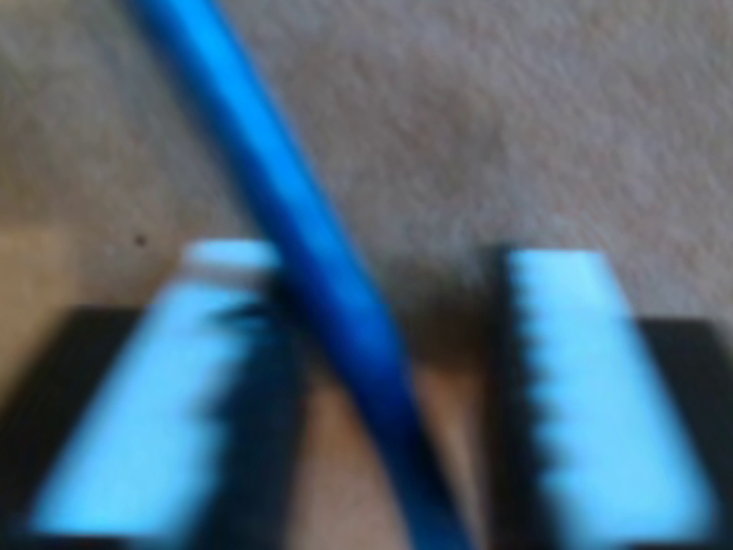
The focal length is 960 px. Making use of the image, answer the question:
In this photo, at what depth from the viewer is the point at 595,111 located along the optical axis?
82mm

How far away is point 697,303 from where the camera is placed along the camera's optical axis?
0.089 metres

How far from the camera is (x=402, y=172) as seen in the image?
8.4 cm

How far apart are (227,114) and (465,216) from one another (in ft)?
0.074

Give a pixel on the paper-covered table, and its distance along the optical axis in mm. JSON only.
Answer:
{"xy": [724, 90], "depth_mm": 81}

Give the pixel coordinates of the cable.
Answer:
(282, 200)

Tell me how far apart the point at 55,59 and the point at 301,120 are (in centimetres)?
2.0

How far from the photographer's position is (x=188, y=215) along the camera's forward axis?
8.4 centimetres

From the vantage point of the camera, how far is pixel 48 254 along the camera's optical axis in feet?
0.281

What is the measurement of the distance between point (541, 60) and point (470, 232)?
1.6cm

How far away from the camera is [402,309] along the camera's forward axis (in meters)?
0.089

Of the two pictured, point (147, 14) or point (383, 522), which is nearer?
point (147, 14)

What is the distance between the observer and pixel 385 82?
81 millimetres

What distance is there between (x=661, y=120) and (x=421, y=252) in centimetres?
2.4

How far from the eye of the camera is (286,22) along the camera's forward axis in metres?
0.079

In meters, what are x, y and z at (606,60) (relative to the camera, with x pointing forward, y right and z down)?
(0.080, 0.020, -0.018)

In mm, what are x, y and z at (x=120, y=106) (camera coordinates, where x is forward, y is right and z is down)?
(81, -20, -14)
